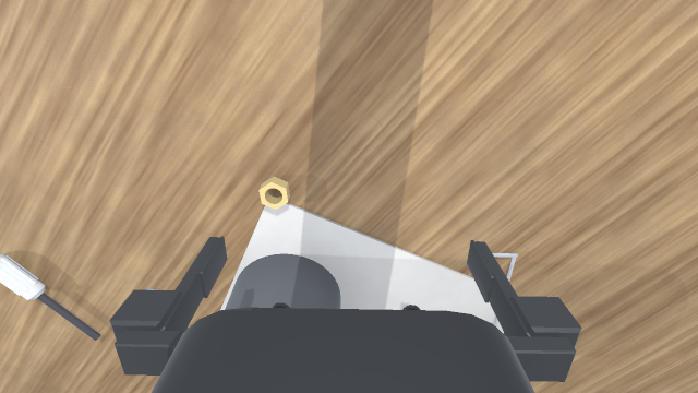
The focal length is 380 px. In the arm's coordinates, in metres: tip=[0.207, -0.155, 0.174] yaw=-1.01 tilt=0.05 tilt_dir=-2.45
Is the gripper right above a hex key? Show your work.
Hex key: at (509, 271)
Where the gripper would land: (348, 148)
Gap right in the image ~ 0.135 m
Gap up in the image ~ -0.101 m
Image right, in the arm's axes = (cos(yaw), sin(yaw)) = (cos(-1.01), sin(-1.01)) = (0.532, -0.847)
Image up, in the arm's axes = (-sin(yaw), cos(yaw)) = (0.847, 0.532)
Move = gap right * image right + gap up * image up = 0.135 * (0.532, -0.847) + (-0.101) * (0.847, 0.532) = (-0.014, -0.168) m
Goal = tip + move = (0.207, -0.155) + (-0.014, -0.168) = (0.193, -0.323) m
Length of the move = sqrt((-0.014)**2 + (-0.168)**2) = 0.169 m
Lined up (within 0.02 m)? 0.169 >= 0.02, so no
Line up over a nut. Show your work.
Nut: at (273, 200)
Where the gripper would land: (348, 148)
Gap right in the image ~ -0.054 m
Gap up in the image ~ -0.038 m
Image right, in the arm's axes = (cos(yaw), sin(yaw)) = (cos(-1.01), sin(-1.01)) = (0.532, -0.847)
Image up, in the arm's axes = (-sin(yaw), cos(yaw)) = (0.847, 0.532)
Move = gap right * image right + gap up * image up = -0.054 * (0.532, -0.847) + (-0.038) * (0.847, 0.532) = (-0.061, 0.026) m
Goal = tip + move = (0.207, -0.155) + (-0.061, 0.026) = (0.146, -0.129) m
Length of the move = sqrt((-0.061)**2 + 0.026**2) = 0.066 m
Lined up before moving (within 0.02 m)? 0.066 >= 0.02, so no
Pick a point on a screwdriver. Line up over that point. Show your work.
Screwdriver: at (36, 289)
Where the gripper would land: (348, 148)
Gap right in the image ~ -0.253 m
Gap up in the image ~ -0.123 m
Image right, in the arm's axes = (cos(yaw), sin(yaw)) = (cos(-1.01), sin(-1.01)) = (0.532, -0.847)
Image up, in the arm's axes = (-sin(yaw), cos(yaw)) = (0.847, 0.532)
Move = gap right * image right + gap up * image up = -0.253 * (0.532, -0.847) + (-0.123) * (0.847, 0.532) = (-0.239, 0.149) m
Goal = tip + move = (0.207, -0.155) + (-0.239, 0.149) = (-0.032, -0.006) m
Length of the move = sqrt((-0.239)**2 + 0.149**2) = 0.282 m
Lined up before moving (within 0.02 m)? 0.282 >= 0.02, so no
